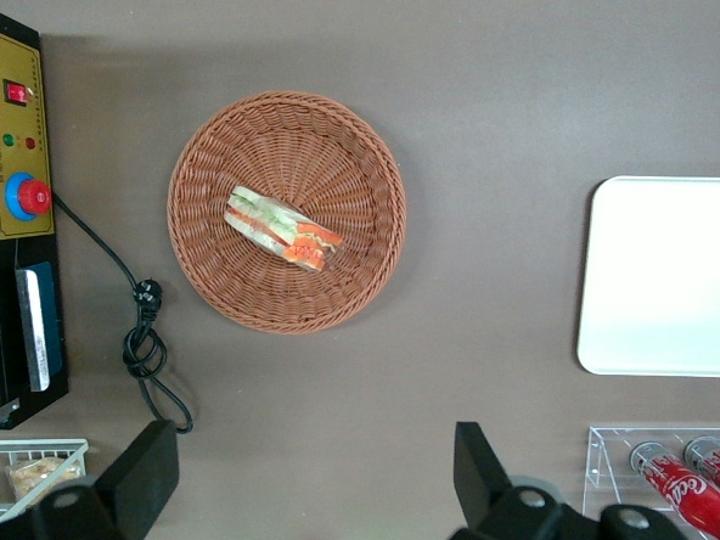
Give a pixel on a sandwich, and its distance along the optical axis in mm. Write can't see it for anything that's not in the picture.
(281,228), 517 millimetres
Locate the round reddish-brown basket with one point. Write can't see it for anything that's not in the picture.
(327,151)
At what distance from the camera does point (266,446) appear?
681 millimetres.
what is distance of the cream tray at (669,277) to the camera
Write can't see it for anything that's not in the picture.
626 millimetres.
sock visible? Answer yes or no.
No.
How far is point (404,468) located from point (493,372)?
192 millimetres.
